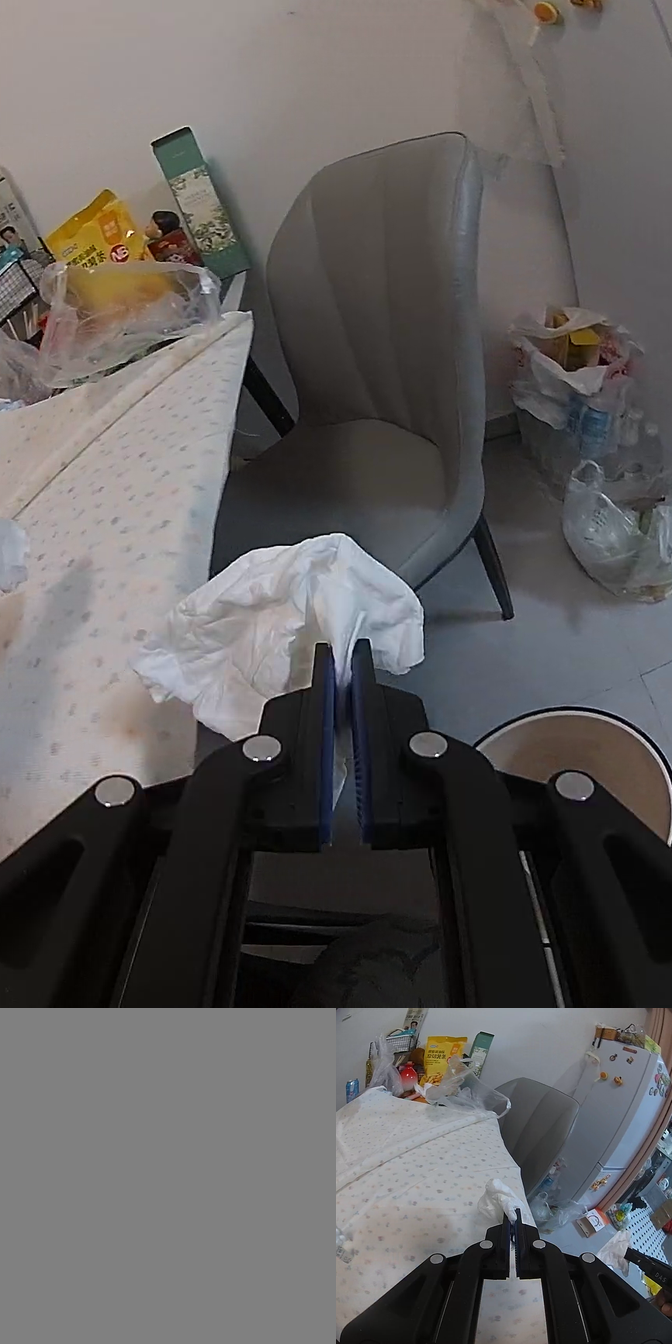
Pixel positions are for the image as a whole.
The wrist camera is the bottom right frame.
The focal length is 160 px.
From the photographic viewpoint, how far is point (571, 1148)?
110.1 centimetres

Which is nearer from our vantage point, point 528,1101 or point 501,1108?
point 501,1108

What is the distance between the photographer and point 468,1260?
67 mm

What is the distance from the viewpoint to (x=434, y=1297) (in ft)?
0.151

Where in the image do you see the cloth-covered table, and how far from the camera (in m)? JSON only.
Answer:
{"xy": [406, 1163], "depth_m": 0.267}

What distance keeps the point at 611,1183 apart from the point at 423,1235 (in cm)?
136.7

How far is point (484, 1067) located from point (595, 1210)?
1454mm

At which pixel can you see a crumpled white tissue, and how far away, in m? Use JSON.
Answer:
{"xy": [497, 1202], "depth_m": 0.140}

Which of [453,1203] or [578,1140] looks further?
[578,1140]

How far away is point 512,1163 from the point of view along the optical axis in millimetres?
364

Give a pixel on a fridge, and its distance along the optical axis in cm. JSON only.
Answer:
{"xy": [626, 1111], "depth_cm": 65.5}

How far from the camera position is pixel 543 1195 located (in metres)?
1.040

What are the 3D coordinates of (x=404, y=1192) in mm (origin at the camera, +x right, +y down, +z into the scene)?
(-161, 26, 221)

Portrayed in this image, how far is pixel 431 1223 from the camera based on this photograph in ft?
0.658

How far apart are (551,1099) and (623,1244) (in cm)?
64.9

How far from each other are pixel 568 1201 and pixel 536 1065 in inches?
37.63

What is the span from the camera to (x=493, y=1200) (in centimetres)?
14.4

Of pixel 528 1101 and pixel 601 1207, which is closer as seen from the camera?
pixel 528 1101

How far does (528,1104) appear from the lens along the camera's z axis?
0.701 metres

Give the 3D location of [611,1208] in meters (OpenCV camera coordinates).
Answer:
(1.136, 0.352, 1.390)
